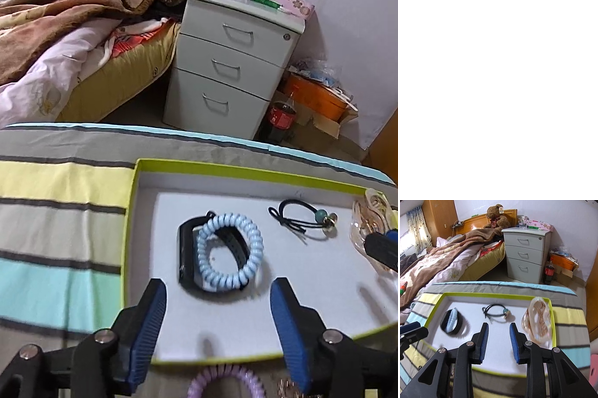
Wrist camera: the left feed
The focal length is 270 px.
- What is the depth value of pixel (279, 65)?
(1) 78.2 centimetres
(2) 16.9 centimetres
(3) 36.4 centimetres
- 1
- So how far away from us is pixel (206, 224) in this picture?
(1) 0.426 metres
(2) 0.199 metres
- 2
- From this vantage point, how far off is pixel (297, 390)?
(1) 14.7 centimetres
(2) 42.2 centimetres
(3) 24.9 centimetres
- 1
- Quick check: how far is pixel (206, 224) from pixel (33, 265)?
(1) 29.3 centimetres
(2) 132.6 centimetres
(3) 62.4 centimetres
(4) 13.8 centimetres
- 4
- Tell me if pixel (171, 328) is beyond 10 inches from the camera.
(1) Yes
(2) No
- 2
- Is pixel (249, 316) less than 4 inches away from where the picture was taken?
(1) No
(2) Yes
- 1
